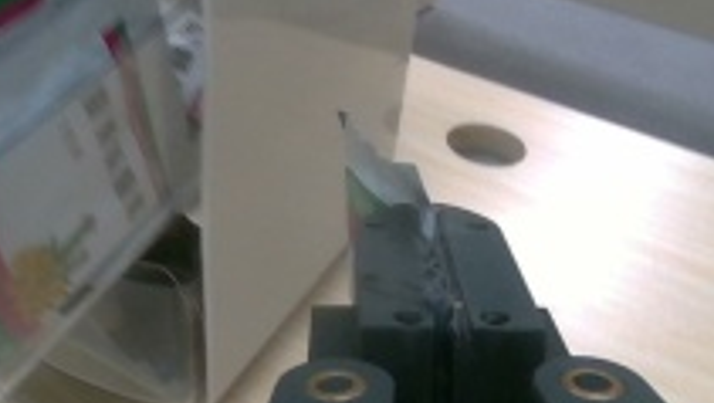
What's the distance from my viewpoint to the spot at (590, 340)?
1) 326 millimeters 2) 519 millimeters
1
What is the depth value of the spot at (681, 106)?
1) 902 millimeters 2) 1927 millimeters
2
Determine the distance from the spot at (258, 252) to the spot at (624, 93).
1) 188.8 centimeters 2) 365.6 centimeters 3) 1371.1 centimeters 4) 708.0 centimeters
1
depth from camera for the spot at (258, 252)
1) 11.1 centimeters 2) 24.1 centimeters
2
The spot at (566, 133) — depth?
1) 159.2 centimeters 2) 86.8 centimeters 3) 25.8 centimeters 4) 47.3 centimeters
4
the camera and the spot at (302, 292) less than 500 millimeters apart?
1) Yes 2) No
1
